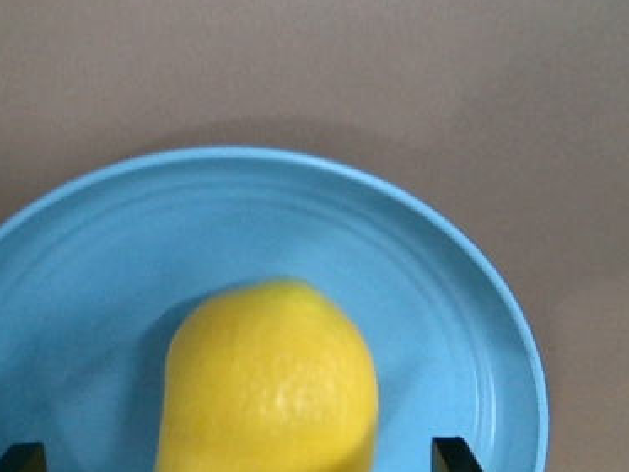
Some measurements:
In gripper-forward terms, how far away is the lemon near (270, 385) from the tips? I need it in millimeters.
14 millimeters.
